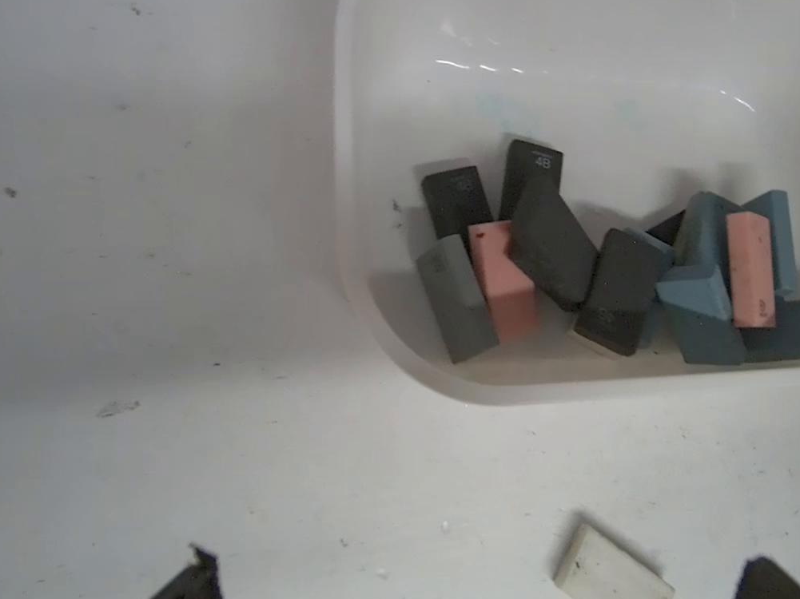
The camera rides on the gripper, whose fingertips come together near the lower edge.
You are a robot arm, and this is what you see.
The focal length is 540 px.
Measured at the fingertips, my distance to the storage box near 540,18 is 21.4cm.
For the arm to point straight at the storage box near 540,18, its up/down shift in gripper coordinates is 7.7cm up.
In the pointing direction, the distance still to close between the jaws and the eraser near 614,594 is 7.4cm.
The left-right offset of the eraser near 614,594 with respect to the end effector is 5.6cm right.
